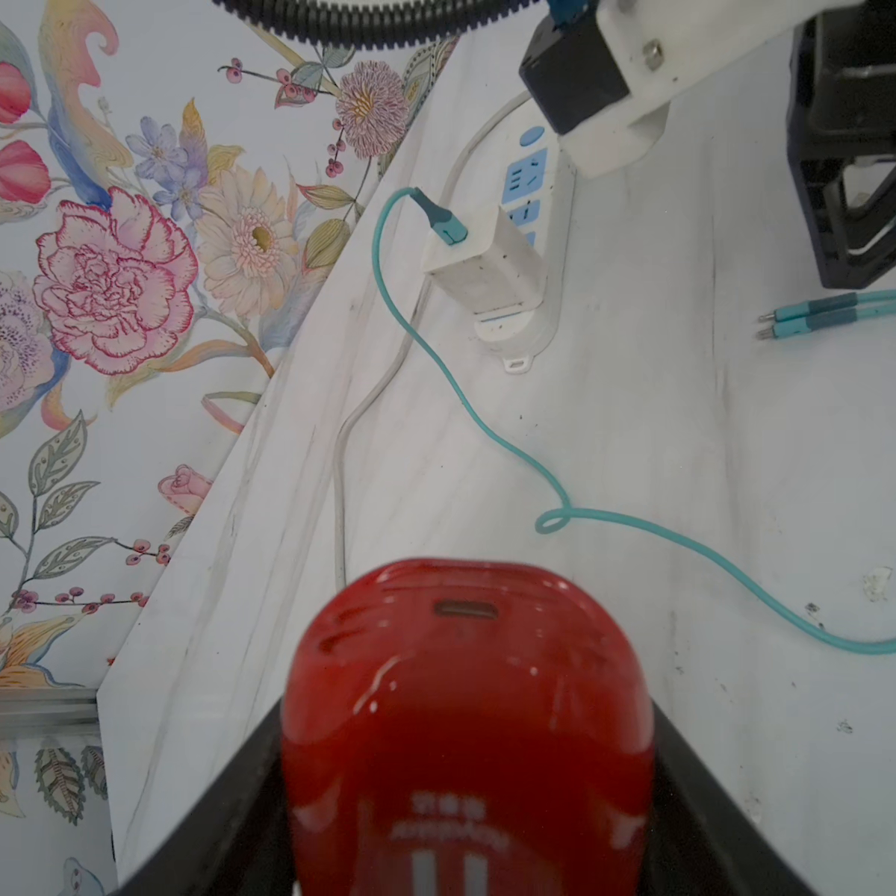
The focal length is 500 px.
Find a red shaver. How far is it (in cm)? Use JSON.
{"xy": [457, 676], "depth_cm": 6.6}
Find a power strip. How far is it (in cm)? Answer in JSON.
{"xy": [530, 174], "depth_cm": 35.2}
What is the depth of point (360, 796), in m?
0.064
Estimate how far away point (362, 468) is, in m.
0.406
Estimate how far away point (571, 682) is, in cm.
6.6
